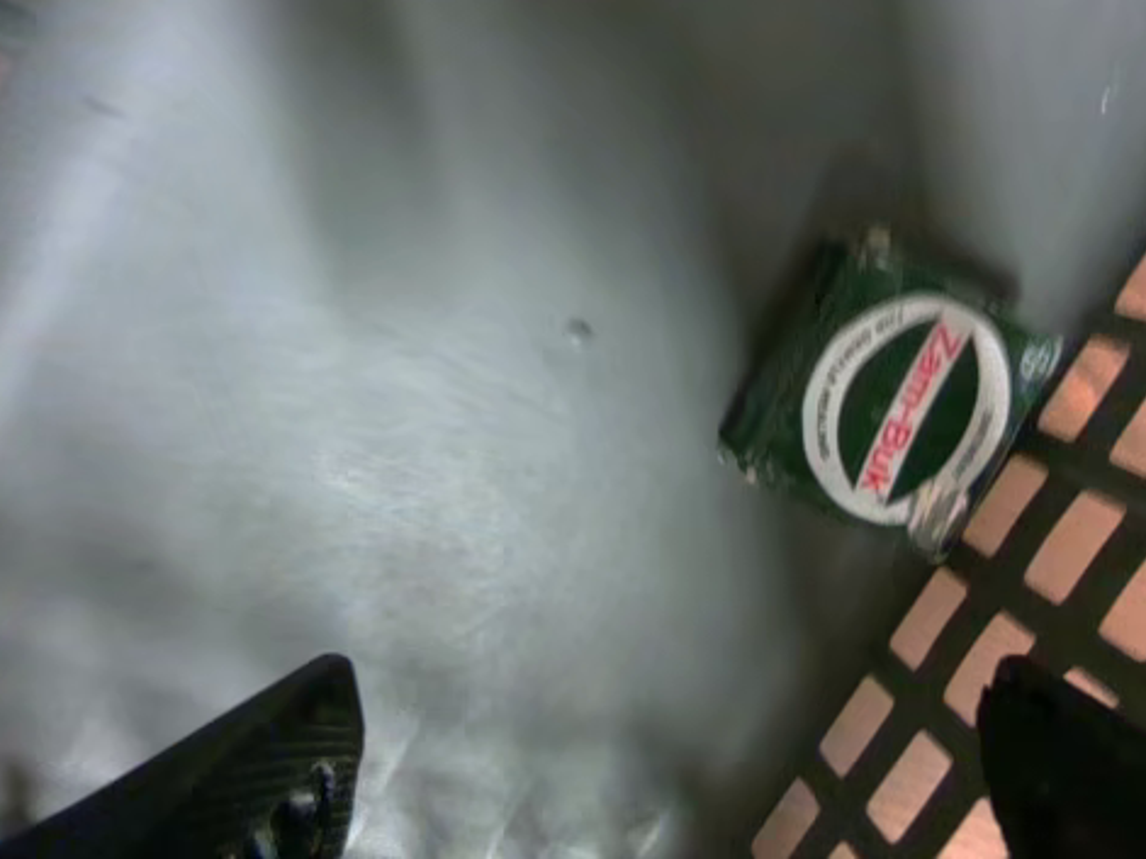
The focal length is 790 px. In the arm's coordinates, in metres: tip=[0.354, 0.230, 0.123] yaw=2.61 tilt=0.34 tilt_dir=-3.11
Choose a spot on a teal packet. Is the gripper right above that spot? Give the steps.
Teal packet: pixel (894, 388)
Spot straight below the gripper: (537, 444)
Offset right in the image ≈ 0.081 m
Offset up in the image ≈ 0.015 m
Image right, in the arm's axes = (cos(yaw), sin(yaw)) = (cos(2.61), sin(2.61)) = (-0.862, 0.507)
Image up, in the arm's axes = (-sin(yaw), cos(yaw)) = (-0.507, -0.862)
Move = offset right * image right + offset up * image up = 0.081 * (-0.862, 0.507) + 0.015 * (-0.507, -0.862) = (-0.077, 0.028) m
Target = tip + move = (0.354, 0.230) + (-0.077, 0.028) = (0.277, 0.258) m
Length of the move = sqrt((-0.077)^2 + 0.028^2) = 0.082 m
Lined up (within 0.02 m)? 0.082 >= 0.02, so no
